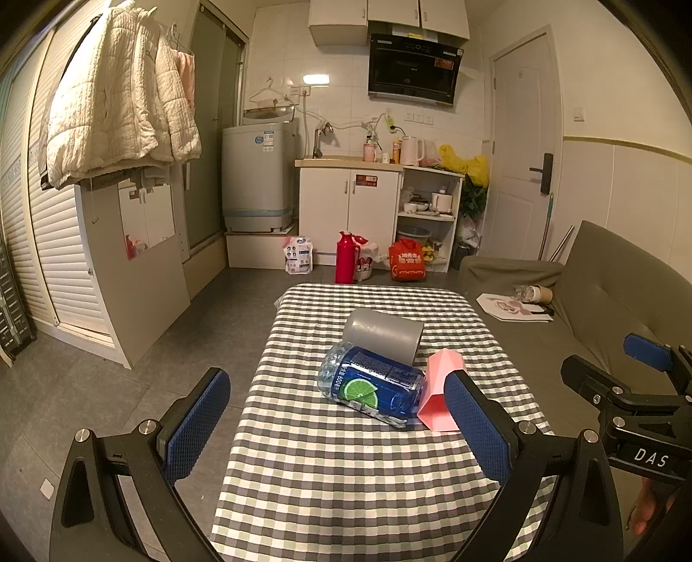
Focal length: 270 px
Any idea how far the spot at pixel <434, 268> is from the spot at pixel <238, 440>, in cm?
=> Approximately 206.4 cm.
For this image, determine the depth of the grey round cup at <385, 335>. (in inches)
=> Looks like 13.4 in.
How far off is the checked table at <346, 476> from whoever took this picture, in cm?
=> Estimated at 21.9 cm.
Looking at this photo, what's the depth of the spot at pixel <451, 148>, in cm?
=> Roughly 184.6 cm from the viewpoint.
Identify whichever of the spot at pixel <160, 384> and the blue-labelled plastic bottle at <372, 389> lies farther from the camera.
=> the spot at pixel <160, 384>
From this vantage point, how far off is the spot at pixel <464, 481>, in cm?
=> Around 20.2 cm.
